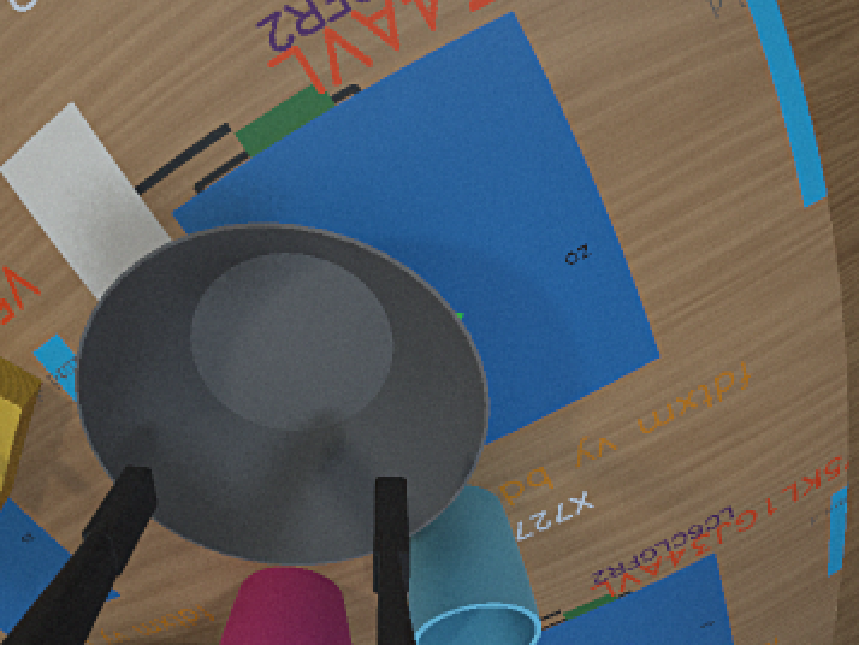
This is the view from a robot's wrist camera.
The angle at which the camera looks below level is 62 deg.
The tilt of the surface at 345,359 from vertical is 90 deg.
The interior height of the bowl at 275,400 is 50 mm.
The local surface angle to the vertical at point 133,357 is 29 deg.
